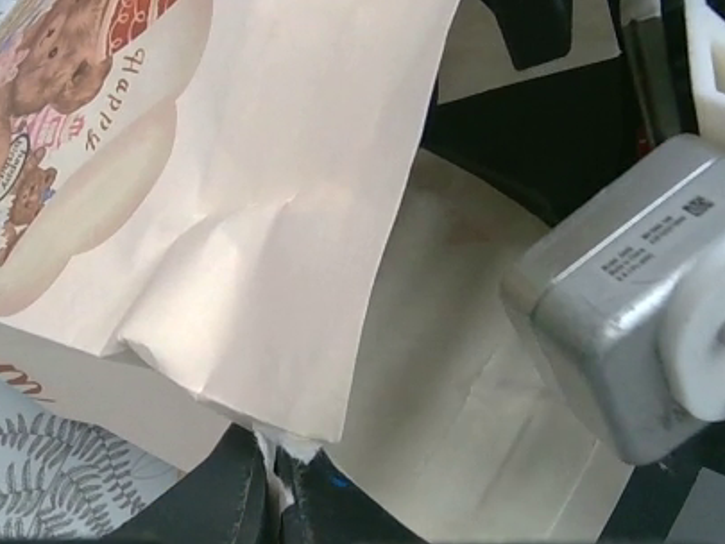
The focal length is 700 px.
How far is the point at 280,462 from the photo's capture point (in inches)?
4.21

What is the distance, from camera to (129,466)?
0.339 metres

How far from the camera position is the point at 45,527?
1.048ft

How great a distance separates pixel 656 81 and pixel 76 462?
30.2cm

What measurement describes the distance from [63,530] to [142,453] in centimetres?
5.3

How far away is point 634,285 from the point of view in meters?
0.108

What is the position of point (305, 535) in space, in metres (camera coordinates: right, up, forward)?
(-0.006, -0.030, 0.077)

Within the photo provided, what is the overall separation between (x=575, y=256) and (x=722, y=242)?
2.0 cm

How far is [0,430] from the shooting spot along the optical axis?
322mm

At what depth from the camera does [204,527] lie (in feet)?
0.257

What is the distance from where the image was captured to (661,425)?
11.4cm

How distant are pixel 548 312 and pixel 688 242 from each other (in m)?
0.022

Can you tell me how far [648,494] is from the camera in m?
0.441

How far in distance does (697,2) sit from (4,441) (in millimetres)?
326

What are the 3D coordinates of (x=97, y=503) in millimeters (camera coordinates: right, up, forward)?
(-132, -116, 330)

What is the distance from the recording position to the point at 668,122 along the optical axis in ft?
0.484

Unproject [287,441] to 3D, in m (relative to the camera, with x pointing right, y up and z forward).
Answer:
(-0.012, -0.027, 0.112)
